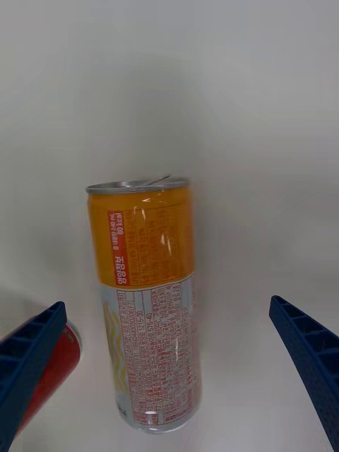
(1) will need to grip the orange can at 147,304, how wide is it
Give it in centimeters.
Solution: around 4.5 cm
(2) How long is the orange can at 147,304 from one end to the other, in centimeters?
Solution: around 13.7 cm
